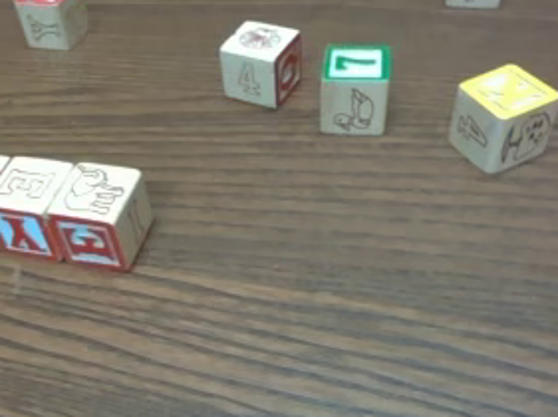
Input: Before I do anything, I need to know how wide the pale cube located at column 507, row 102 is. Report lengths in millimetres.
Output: That'd be about 41 mm.
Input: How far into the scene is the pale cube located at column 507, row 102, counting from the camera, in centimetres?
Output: 26.0 cm, roughly.
